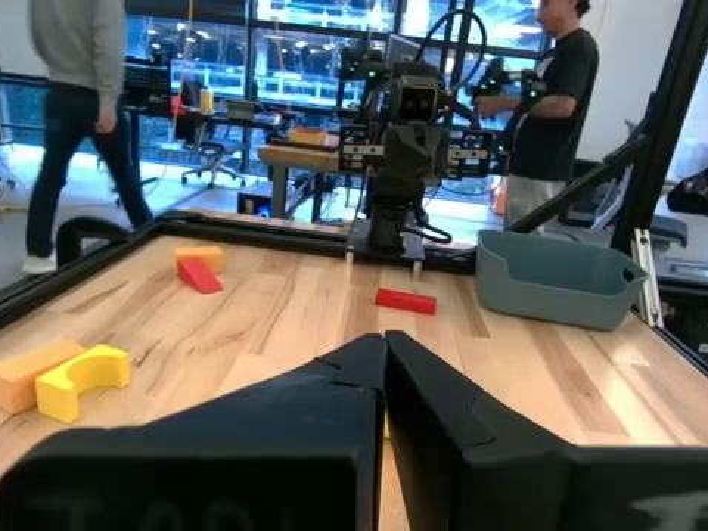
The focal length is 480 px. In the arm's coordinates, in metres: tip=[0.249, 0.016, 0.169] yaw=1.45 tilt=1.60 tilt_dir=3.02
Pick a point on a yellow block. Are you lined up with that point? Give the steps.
Yellow block: at (98, 369)
Spot straight below the gripper: below the picture
Error right in the picture: about -0.184 m
Error up in the picture: about 0.241 m
Picture right, in the arm's axes = (cos(yaw), sin(yaw)) = (cos(1.45), sin(1.45)) = (0.121, 0.993)
Picture up, in the arm's axes = (-sin(yaw), cos(yaw)) = (-0.993, 0.121)
Move = error right * picture right + error up * picture up = -0.184 * (0.121, 0.993) + 0.241 * (-0.993, 0.121) = (-0.262, -0.154) m
New position = tip + move = (0.249, 0.016) + (-0.262, -0.154) = (-0.013, -0.138) m
Length of the move = sqrt((-0.262)^2 + (-0.154)^2) = 0.304 m
Lined up (within 0.02 m)? 0.304 >= 0.02, so no
